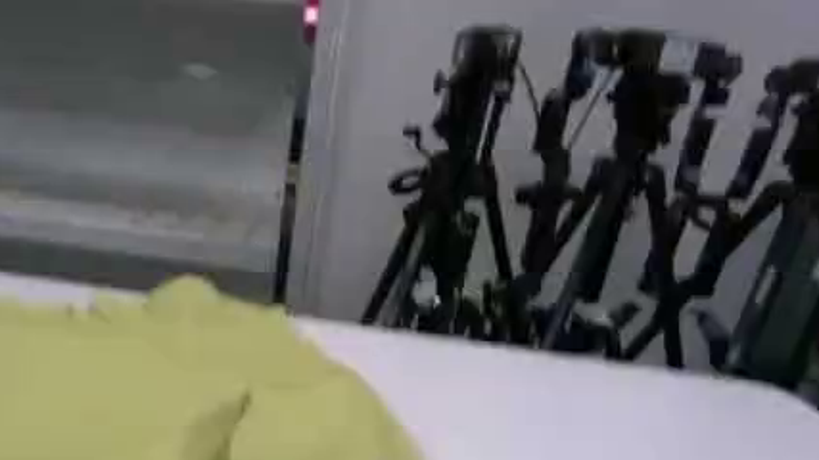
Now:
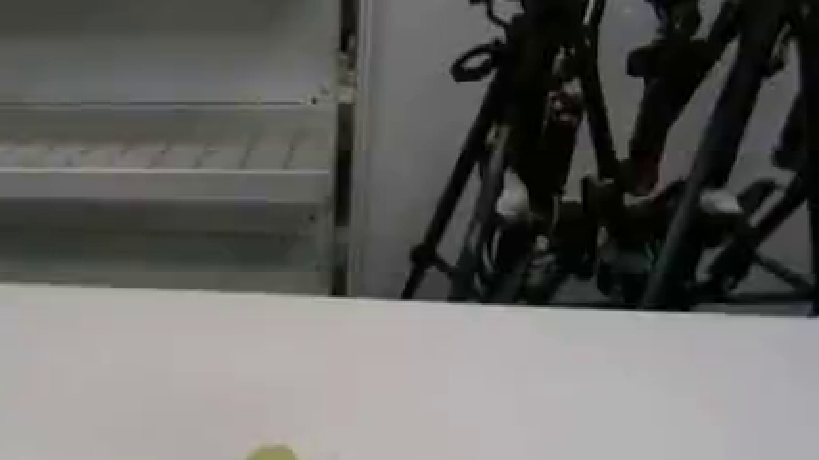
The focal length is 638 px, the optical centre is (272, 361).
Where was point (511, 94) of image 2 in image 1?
[427, 207]
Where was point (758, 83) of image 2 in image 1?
[618, 225]
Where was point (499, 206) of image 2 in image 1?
[414, 293]
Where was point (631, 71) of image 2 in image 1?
[519, 202]
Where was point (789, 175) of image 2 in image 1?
[653, 302]
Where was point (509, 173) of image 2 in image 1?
[425, 269]
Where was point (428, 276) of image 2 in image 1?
hidden
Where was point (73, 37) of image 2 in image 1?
[81, 118]
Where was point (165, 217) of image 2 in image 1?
[138, 277]
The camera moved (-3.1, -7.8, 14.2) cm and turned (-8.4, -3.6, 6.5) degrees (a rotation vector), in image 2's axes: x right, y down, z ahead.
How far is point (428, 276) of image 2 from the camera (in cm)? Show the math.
Match in image 1: hidden, so can't triangulate
Depth by eye ≈ 121.1 cm
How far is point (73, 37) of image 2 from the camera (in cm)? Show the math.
Match in image 1: (81, 118)
Lens distortion: small
Corrected for the turn = (81, 118) rotated by (8.4, 3.6, -6.5) degrees = (80, 33)
Shift in x = 80 − 73 = 7 px, too small to triangulate
Depth by eye ≈ 106.6 cm
